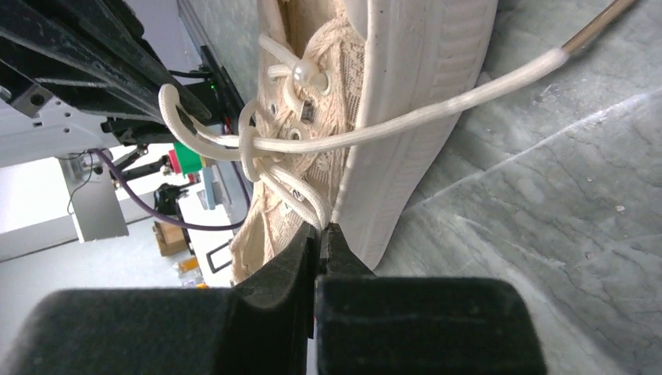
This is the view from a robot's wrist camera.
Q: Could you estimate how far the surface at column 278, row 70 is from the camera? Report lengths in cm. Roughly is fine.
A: ~14 cm
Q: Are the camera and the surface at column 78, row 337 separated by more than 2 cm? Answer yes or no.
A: Yes
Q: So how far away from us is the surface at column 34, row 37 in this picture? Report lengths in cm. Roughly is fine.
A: ~13 cm
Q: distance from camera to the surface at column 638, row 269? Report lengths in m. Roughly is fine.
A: ~0.09 m
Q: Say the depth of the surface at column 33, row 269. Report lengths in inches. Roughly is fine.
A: ~113 in
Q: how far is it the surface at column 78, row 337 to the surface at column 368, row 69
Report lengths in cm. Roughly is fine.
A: ~9 cm
